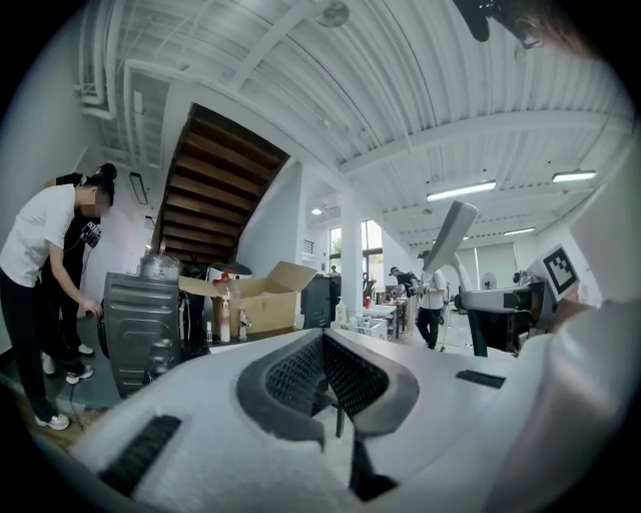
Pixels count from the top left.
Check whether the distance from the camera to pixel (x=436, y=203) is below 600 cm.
Yes.
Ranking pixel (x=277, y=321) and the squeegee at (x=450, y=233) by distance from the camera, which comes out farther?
pixel (x=277, y=321)
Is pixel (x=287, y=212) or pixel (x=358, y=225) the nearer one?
pixel (x=287, y=212)
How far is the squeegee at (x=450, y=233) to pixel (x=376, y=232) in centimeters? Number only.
520
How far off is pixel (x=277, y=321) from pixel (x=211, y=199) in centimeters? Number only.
192
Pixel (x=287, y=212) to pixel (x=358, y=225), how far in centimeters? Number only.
106
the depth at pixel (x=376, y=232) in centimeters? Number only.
499
